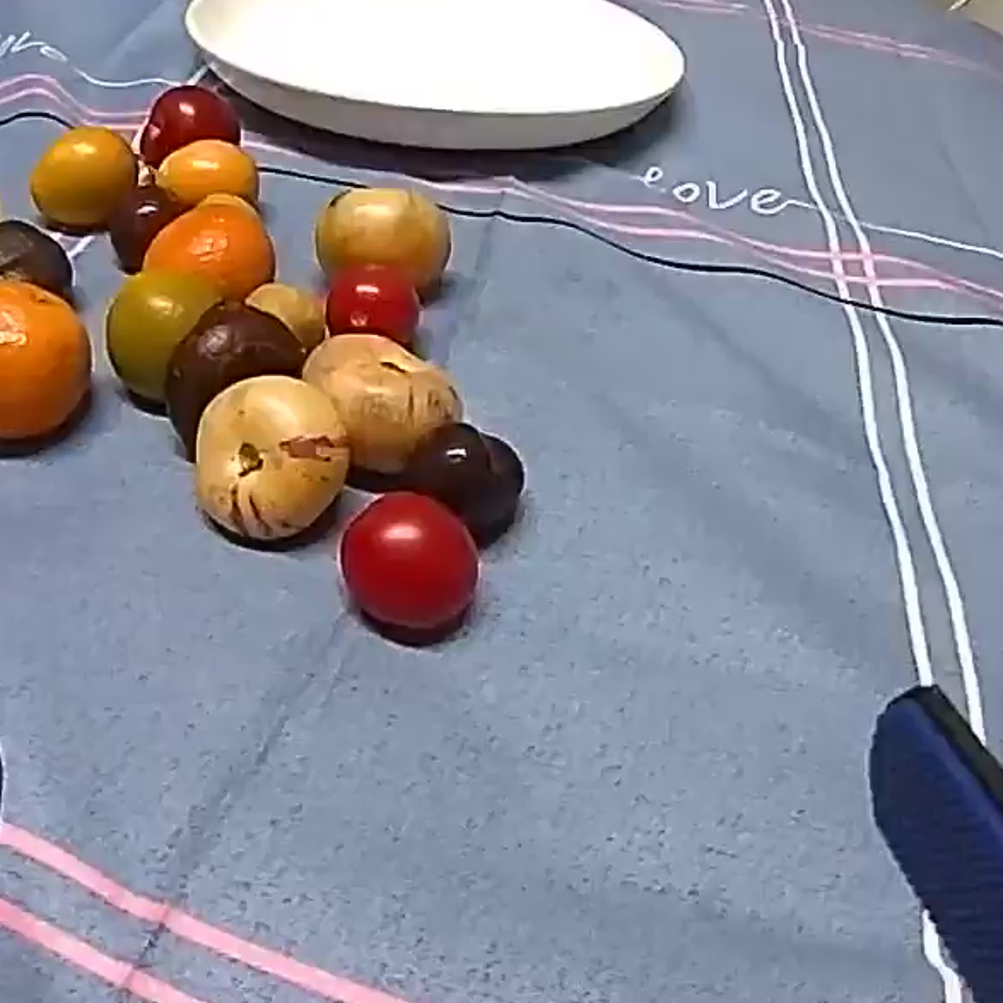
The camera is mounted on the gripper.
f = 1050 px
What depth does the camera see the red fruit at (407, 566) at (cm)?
23.9 centimetres
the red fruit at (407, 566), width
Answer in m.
0.032 metres
